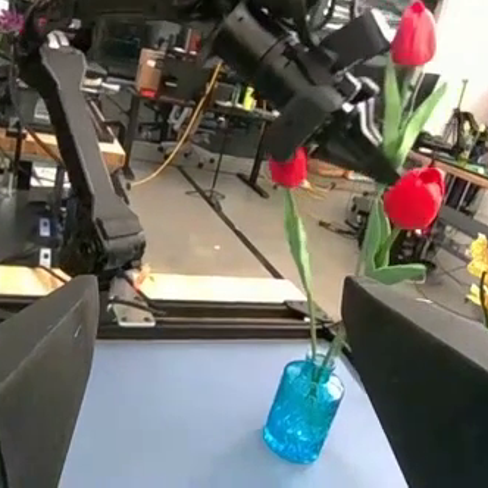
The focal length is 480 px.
The z-distance from the camera to the red tulip at 288,171 is 14 in.
